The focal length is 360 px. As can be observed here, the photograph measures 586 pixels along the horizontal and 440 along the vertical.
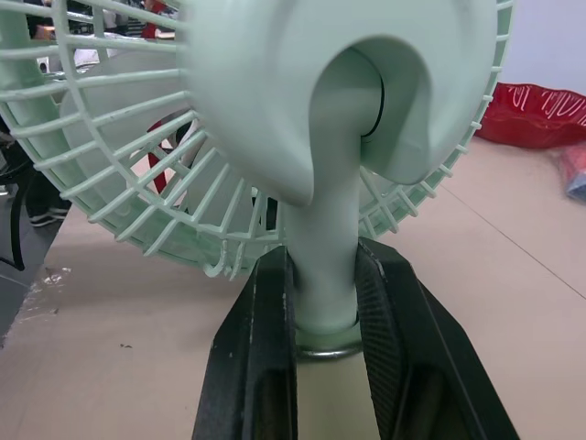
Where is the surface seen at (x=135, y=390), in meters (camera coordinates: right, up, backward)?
(-0.084, -0.090, -0.188)

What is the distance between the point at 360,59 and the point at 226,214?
0.051 m

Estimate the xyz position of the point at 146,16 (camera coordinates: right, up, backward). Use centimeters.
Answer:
(-2.9, 4.0, -7.0)

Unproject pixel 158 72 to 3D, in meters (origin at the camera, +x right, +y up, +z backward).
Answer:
(-0.029, 0.032, -0.076)

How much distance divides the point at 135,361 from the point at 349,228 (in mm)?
177

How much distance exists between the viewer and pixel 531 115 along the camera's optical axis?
567 millimetres

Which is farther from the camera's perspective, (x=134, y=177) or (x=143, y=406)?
(x=143, y=406)

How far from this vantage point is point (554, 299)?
0.241m

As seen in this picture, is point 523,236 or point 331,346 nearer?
point 331,346

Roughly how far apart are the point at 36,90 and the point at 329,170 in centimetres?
6.5

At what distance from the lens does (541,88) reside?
0.570m

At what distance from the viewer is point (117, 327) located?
22.4cm

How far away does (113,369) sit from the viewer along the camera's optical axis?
0.199 meters

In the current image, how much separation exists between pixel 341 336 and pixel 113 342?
175 mm

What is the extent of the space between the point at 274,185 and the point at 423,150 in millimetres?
27

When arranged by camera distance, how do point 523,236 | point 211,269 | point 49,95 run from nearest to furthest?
point 49,95, point 211,269, point 523,236

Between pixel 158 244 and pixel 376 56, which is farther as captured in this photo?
pixel 158 244

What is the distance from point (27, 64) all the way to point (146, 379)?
16.9 centimetres

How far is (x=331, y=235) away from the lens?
0.265ft

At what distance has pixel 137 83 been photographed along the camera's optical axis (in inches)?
3.26

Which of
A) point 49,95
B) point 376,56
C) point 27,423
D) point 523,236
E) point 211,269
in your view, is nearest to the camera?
point 376,56

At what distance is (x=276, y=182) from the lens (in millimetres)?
60

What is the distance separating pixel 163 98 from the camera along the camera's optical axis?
8.0cm
